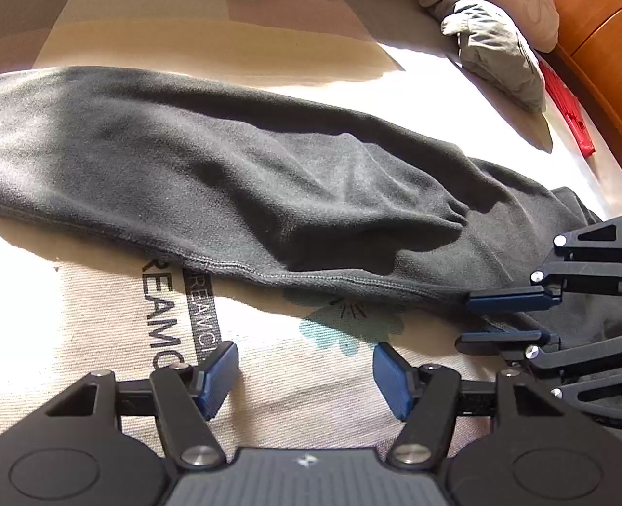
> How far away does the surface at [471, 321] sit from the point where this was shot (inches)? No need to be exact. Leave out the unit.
9
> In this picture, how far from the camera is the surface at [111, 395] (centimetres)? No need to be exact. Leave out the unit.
8
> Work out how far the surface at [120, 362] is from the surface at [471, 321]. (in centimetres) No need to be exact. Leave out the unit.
21
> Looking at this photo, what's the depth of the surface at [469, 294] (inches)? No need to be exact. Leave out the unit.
8
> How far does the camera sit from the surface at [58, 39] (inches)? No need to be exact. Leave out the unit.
8
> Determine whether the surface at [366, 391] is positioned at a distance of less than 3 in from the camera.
no
